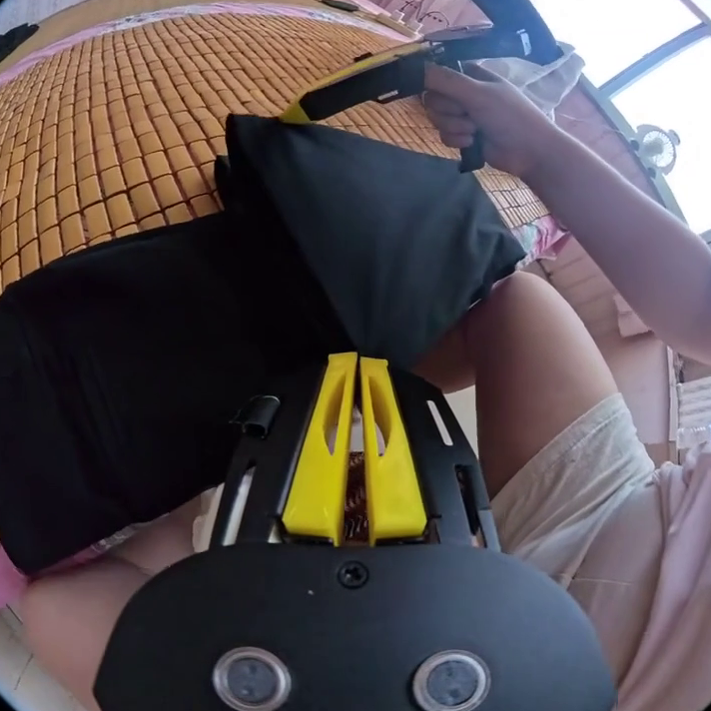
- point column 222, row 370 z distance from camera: 19.4 cm
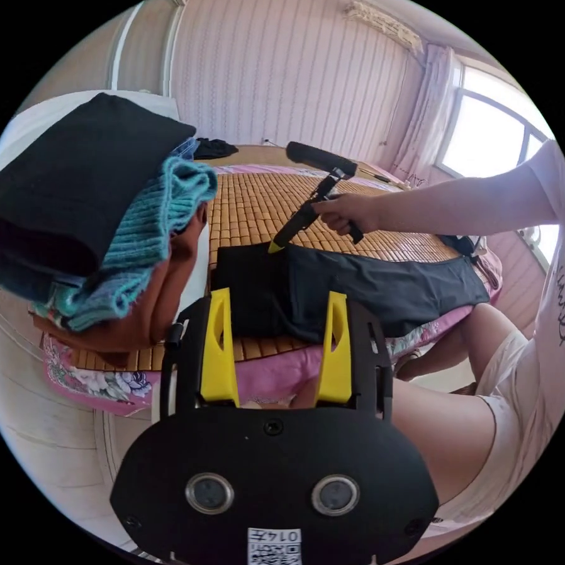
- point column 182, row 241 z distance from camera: 18.2 cm
